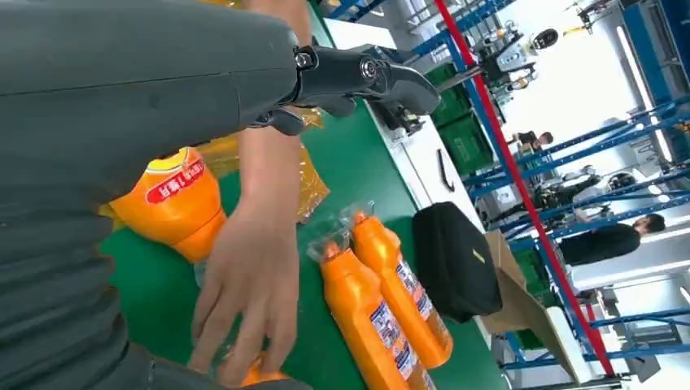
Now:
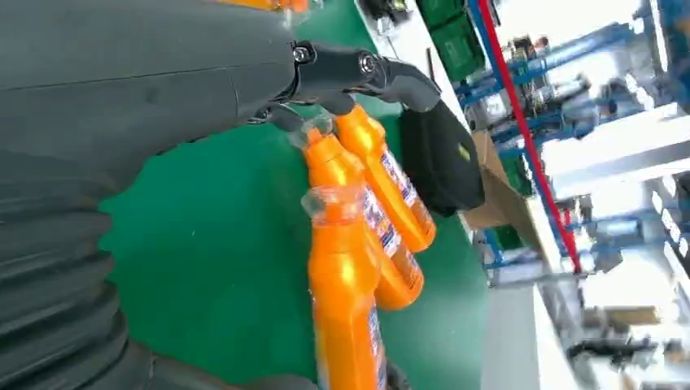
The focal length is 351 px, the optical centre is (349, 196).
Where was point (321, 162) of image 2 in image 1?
[339, 277]
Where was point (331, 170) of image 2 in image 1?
[347, 285]
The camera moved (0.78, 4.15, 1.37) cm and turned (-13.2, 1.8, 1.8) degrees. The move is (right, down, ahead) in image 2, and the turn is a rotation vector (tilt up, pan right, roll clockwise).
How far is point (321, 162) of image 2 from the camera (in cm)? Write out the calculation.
Same point in image 1: (339, 277)
Lens distortion: small
With the camera's turn undone = (339, 277) rotated by (13.2, -1.8, -1.8) degrees = (330, 195)
Disparity in y = 195 - 162 = 33 px
Pixels from centre = 195 - 196 = -1 px
Depth = (focal length * move down - pixels from centre * move ahead) / disparity = (351 * 4.15 - (-1) * 1.37) / 33 = (1456.65 - (-1.37)) / 33 = 1458.02 / 33 = 44.2 cm
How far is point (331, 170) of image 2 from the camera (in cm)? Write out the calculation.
Same point in image 1: (347, 285)
Lens distortion: small
With the camera's turn undone = (347, 285) rotated by (13.2, -1.8, -1.8) degrees = (338, 203)
Disparity in y = 203 - 170 = 33 px
Pixels from centre = 203 - 196 = 7 px
Depth = (focal length * move down - pixels from centre * move ahead) / disparity = (351 * 4.15 - 7 * 1.37) / 33 = (1456.65 - 9.59) / 33 = 1447.06 / 33 = 43.9 cm
